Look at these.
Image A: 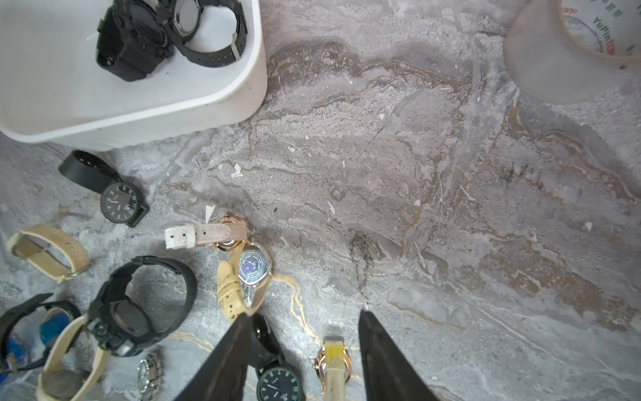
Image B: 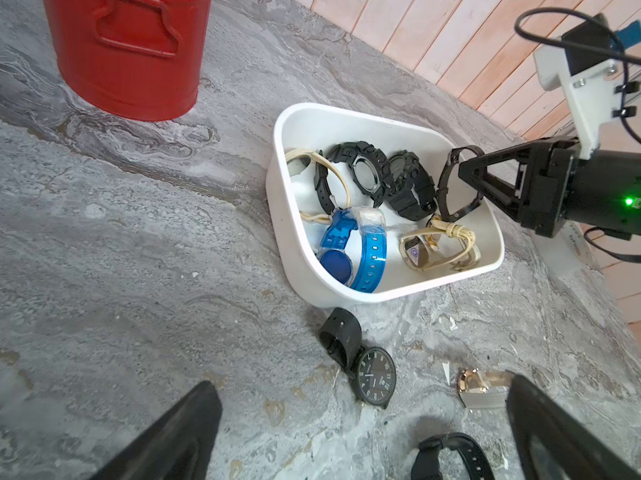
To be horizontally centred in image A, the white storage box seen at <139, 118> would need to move right.
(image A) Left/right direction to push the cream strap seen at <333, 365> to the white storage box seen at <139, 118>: left.
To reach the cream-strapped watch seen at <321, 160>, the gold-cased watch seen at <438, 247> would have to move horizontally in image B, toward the left.
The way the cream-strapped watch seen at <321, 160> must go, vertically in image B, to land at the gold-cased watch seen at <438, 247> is down.
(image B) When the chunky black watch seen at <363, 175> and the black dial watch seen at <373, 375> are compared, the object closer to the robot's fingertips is the black dial watch.
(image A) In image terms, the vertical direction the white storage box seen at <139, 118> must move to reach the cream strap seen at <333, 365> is down.
